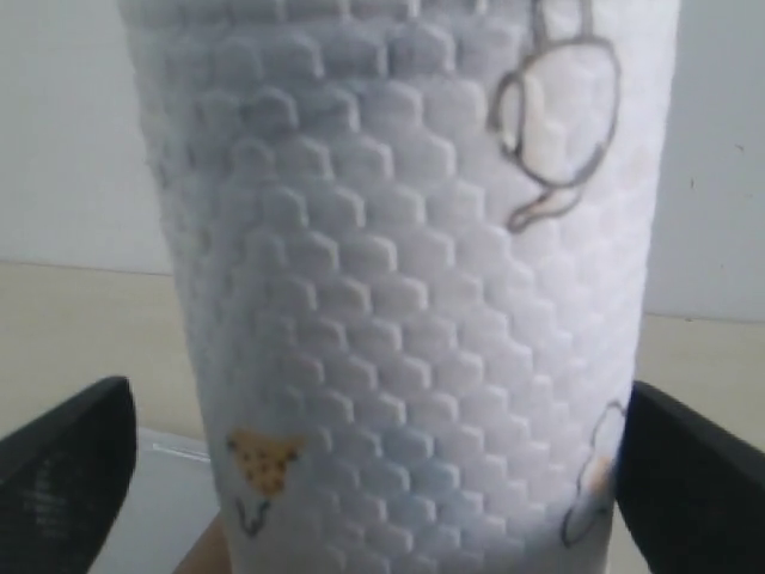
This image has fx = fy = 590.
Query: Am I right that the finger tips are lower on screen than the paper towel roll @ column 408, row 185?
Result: yes
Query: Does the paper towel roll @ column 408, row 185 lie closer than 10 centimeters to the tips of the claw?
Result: yes
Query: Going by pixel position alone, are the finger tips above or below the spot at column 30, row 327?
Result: below
